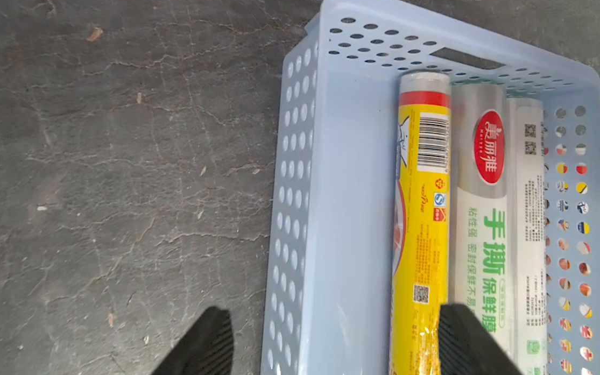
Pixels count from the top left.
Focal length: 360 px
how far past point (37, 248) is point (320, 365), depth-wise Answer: Close to 6.6 cm.
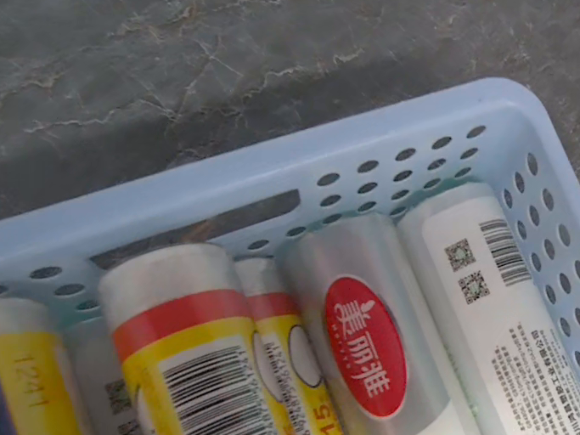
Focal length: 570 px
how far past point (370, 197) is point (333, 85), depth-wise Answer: Close to 7.8 cm.
